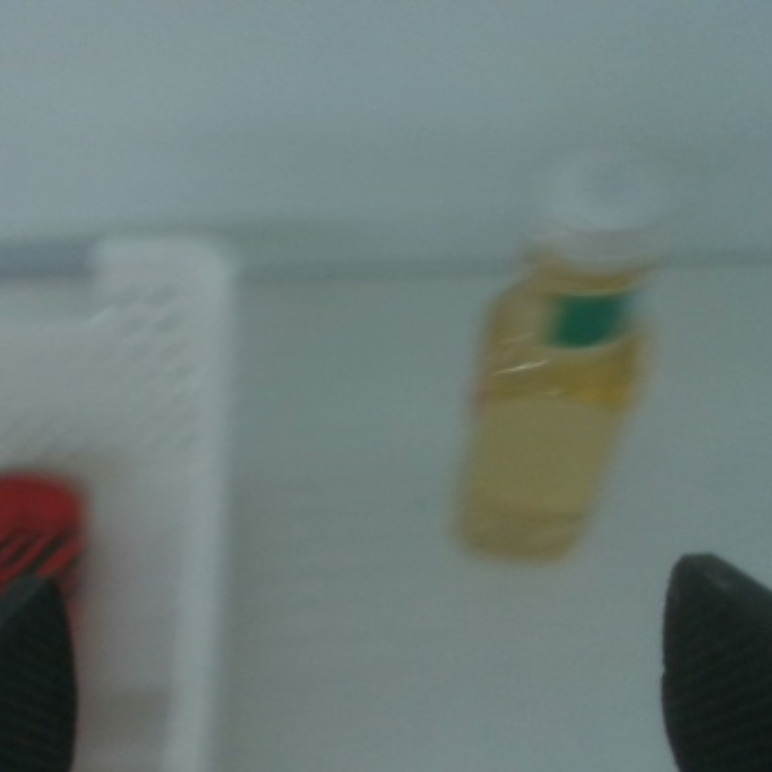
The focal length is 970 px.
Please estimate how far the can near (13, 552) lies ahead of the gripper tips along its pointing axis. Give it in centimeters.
approx. 27.5 cm
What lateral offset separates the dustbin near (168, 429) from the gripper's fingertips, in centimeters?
left by 8.5 cm
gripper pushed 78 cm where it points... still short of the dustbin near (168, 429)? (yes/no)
no
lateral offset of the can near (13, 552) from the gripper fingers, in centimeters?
left by 14.7 cm
